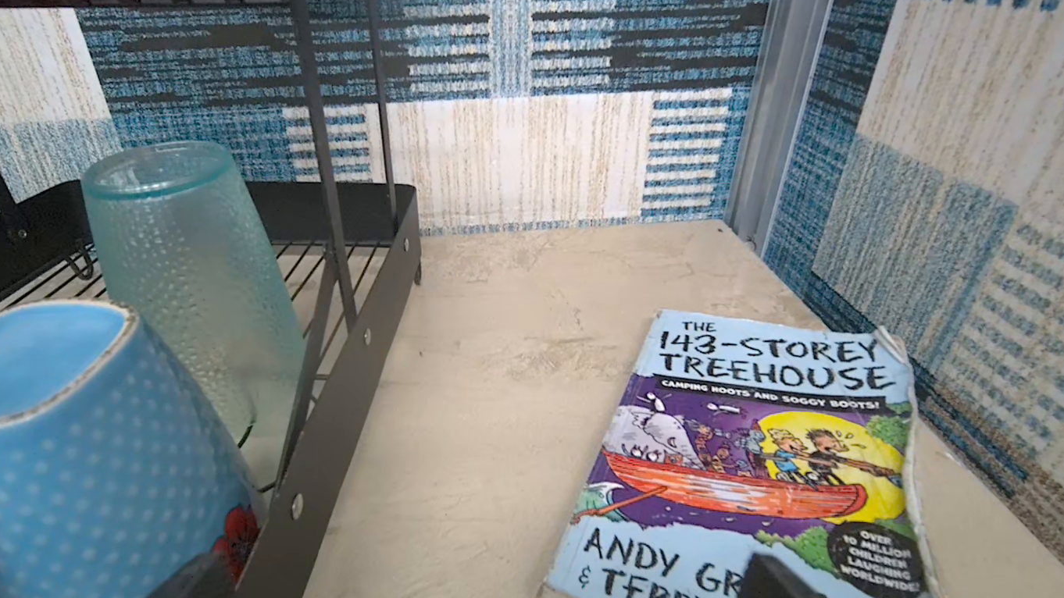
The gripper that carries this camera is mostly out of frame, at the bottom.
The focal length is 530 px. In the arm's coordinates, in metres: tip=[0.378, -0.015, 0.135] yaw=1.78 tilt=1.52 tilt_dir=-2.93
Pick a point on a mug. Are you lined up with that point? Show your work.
Mug: at (67, 438)
Spot straight below the gripper: below the image
Error right in the image ≈ -0.107 m
Error up in the image ≈ 0.040 m
Image right, in the arm's axes = (cos(yaw), sin(yaw)) = (cos(1.78), sin(1.78)) = (-0.208, 0.978)
Image up, in the arm's axes = (-sin(yaw), cos(yaw)) = (-0.978, -0.208)
Move = error right × image right + error up × image up = -0.107 × (-0.208, 0.978) + 0.040 × (-0.978, -0.208) = (-0.017, -0.113) m
Target = tip + move = (0.378, -0.015) + (-0.017, -0.113) = (0.361, -0.128) m
Length of the move = √((-0.017)² + (-0.113)²) = 0.114 m
Lined up (within 0.02 m)? 0.114 ≥ 0.02, so no
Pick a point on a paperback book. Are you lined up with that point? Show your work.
Paperback book: at (756, 460)
Spot straight below the gripper: below the image
Error right in the image ≈ 0.118 m
Error up in the image ≈ 0.117 m
Image right, in the arm's axes = (cos(yaw), sin(yaw)) = (cos(1.78), sin(1.78)) = (-0.208, 0.978)
Image up, in the arm's axes = (-sin(yaw), cos(yaw)) = (-0.978, -0.208)
Move = error right × image right + error up × image up = 0.118 × (-0.208, 0.978) + 0.117 × (-0.978, -0.208) = (-0.139, 0.091) m
Target = tip + move = (0.378, -0.015) + (-0.139, 0.091) = (0.239, 0.076) m
Length of the move = √((-0.139)² + 0.091²) = 0.166 m
Lined up (within 0.02 m)? 0.166 ≥ 0.02, so no
